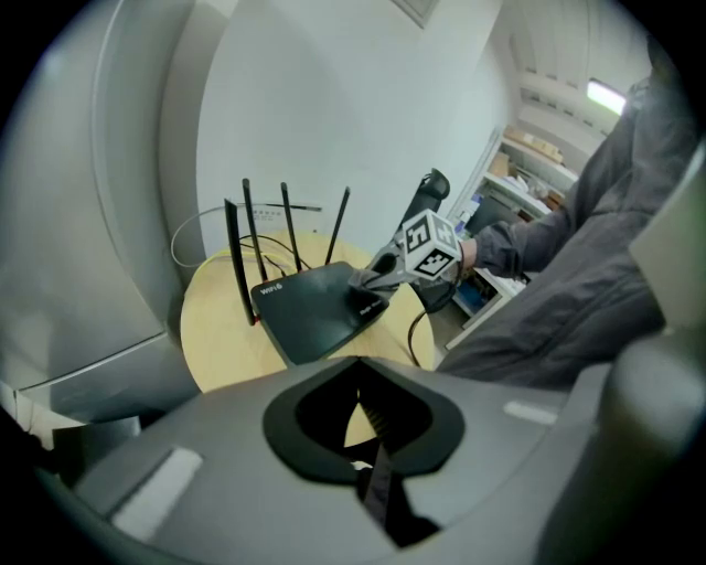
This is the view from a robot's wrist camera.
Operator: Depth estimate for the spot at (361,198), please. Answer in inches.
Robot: The camera is 25.9 inches from the spot at (361,198).
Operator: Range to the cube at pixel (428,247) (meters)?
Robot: Close to 0.224 meters.
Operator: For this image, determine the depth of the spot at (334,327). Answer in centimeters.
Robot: The spot at (334,327) sits about 28.0 centimeters away.
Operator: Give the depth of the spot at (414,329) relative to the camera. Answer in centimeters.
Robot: Roughly 39.9 centimeters from the viewpoint.
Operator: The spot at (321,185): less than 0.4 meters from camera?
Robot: nope
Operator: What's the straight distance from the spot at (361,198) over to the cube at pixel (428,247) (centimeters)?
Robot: approx 53.4 centimeters
